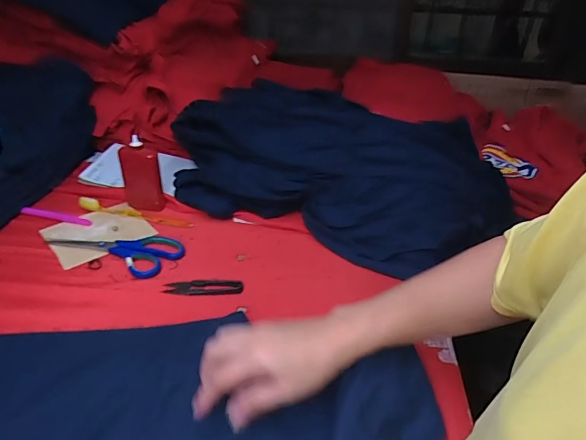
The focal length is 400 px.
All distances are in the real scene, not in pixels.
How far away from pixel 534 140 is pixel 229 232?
805mm

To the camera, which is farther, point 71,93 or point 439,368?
point 71,93

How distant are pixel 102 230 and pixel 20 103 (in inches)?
11.35

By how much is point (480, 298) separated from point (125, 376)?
1.173 feet

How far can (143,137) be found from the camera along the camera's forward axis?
774mm

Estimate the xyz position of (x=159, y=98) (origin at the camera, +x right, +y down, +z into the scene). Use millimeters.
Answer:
(-258, -236, 804)

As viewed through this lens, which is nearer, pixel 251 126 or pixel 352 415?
pixel 352 415

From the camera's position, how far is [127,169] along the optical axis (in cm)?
64.2

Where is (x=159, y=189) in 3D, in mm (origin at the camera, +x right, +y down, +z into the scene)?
(-209, -48, 654)

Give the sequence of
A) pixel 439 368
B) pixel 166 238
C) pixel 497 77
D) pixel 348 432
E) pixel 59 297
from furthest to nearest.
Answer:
1. pixel 497 77
2. pixel 166 238
3. pixel 59 297
4. pixel 439 368
5. pixel 348 432

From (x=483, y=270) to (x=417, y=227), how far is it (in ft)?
0.764

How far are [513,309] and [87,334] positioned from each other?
0.444 metres

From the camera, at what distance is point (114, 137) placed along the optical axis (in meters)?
0.795

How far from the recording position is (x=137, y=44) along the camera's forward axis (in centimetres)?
75.9

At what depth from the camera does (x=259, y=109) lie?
706 millimetres

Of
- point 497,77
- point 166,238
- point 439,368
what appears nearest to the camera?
point 439,368

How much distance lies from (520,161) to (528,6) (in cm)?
58.3

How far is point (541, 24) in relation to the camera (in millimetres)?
1158

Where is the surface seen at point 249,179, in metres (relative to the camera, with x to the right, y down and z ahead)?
(-0.067, -0.064, 0.639)

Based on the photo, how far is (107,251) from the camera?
577 millimetres

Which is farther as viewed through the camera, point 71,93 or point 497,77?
point 497,77

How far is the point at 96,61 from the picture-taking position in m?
0.756

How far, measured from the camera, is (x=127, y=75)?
0.769 metres
